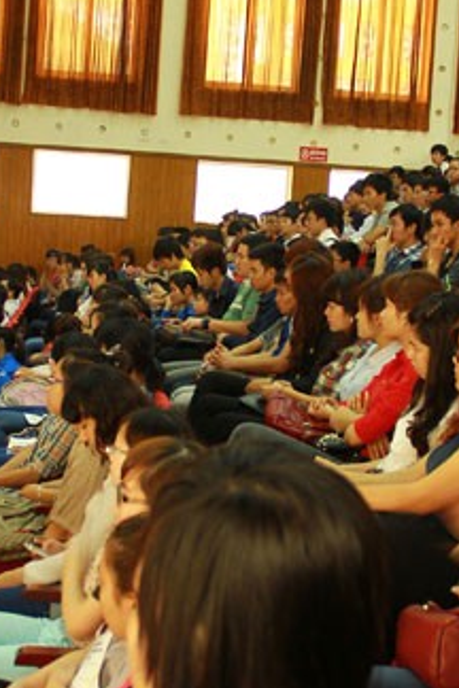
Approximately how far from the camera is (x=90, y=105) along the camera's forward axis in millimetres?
17654

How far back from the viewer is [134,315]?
24.1 feet

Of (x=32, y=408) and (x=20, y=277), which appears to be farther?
(x=20, y=277)

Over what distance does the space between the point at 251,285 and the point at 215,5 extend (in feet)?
30.0

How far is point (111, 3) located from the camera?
1755 cm

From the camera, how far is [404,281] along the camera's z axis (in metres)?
5.05

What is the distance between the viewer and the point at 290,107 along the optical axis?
1764 cm

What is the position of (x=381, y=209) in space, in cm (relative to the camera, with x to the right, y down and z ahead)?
(131, -117, 1244)

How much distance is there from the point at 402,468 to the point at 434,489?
93 centimetres

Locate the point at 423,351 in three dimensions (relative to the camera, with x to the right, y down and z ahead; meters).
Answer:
(0.58, 0.02, 4.30)

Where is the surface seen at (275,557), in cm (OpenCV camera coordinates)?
(4, 18, 124)

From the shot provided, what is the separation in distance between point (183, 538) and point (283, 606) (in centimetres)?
11

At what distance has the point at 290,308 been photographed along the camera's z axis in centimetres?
715

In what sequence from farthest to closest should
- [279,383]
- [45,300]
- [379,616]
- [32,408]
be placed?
[45,300], [32,408], [279,383], [379,616]

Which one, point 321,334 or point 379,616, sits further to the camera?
point 321,334

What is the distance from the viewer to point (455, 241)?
26.9 feet

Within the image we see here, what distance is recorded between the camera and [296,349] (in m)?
7.04

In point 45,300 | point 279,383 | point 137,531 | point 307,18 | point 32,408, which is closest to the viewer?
point 137,531

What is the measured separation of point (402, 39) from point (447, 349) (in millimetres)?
13934

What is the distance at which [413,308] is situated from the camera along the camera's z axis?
455 centimetres

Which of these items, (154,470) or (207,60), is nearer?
(154,470)

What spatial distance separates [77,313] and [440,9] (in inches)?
329

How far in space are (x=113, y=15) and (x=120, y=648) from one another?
50.5ft
